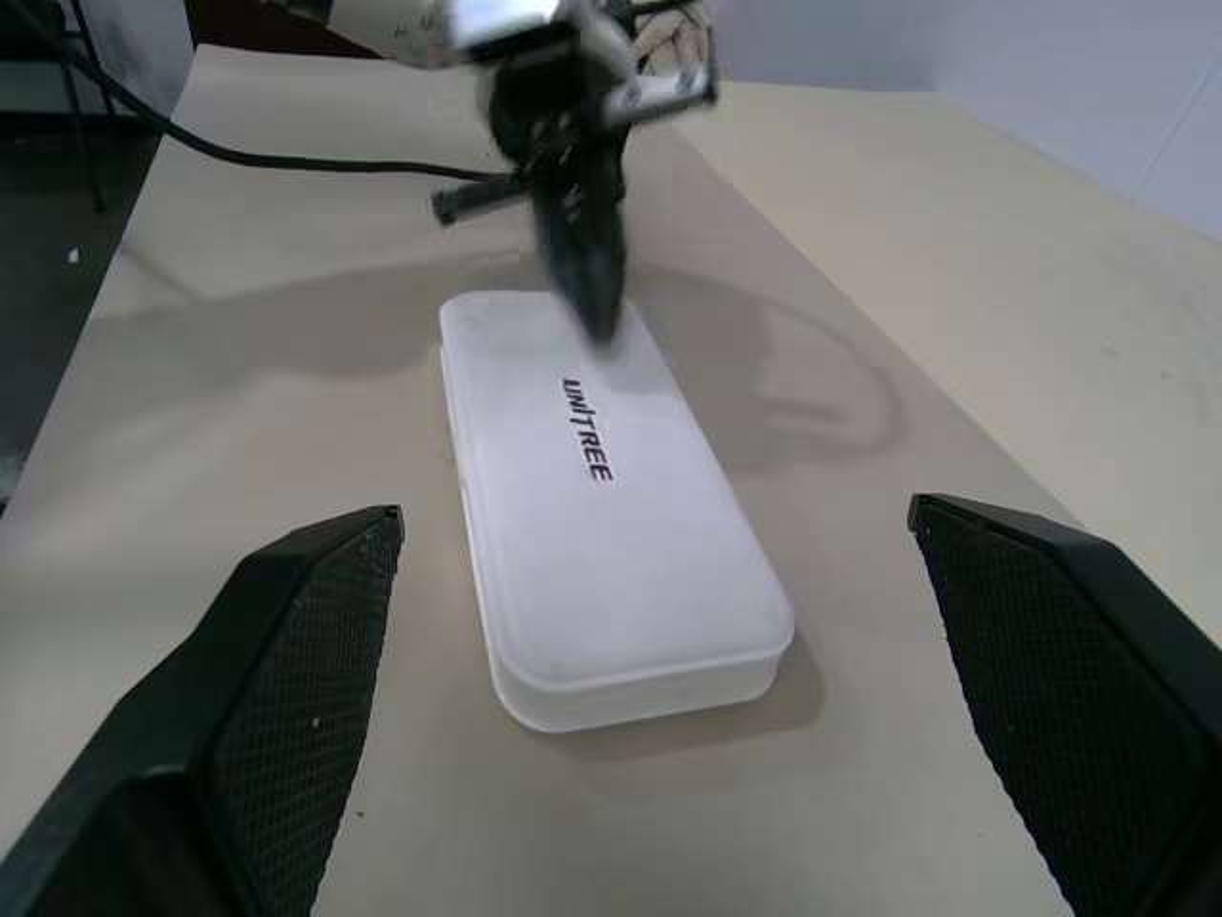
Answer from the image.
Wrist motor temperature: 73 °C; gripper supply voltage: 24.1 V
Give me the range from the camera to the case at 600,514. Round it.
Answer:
The case at 600,514 sits about 23 cm away.
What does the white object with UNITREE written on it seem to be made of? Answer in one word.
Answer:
Plastic
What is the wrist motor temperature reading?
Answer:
The wrist motor temperature is 73 °C.
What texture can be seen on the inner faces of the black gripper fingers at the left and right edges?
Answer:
A fine grid texture
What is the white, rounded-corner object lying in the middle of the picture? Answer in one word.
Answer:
Case
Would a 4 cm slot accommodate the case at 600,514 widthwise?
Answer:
Nope.
